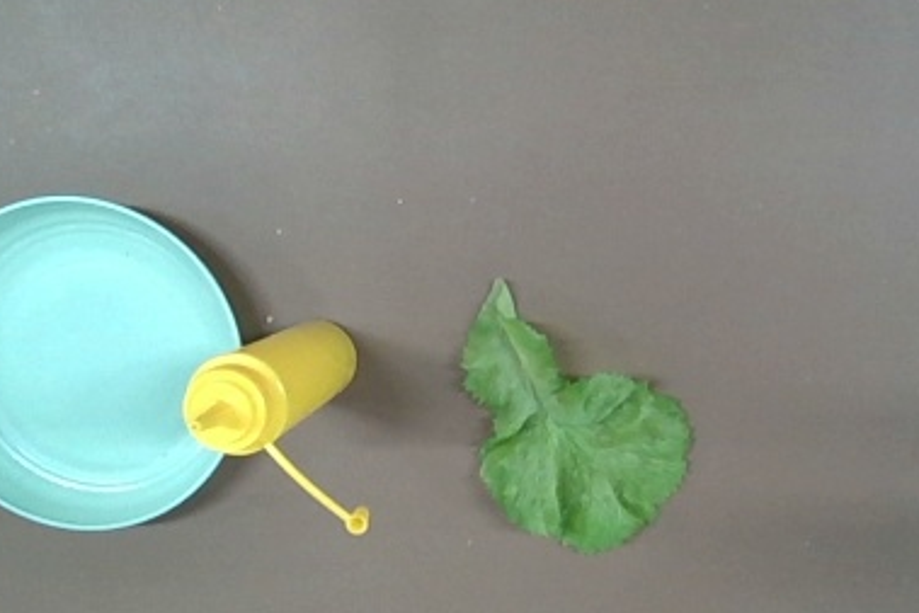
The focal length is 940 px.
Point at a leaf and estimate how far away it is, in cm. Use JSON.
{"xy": [585, 456], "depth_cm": 55.8}
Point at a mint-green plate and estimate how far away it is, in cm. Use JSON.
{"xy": [69, 316], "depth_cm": 56.0}
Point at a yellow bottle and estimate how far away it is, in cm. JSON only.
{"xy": [250, 393], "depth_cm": 41.4}
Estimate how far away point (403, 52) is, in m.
0.537
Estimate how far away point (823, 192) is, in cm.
53.9
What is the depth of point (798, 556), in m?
0.571
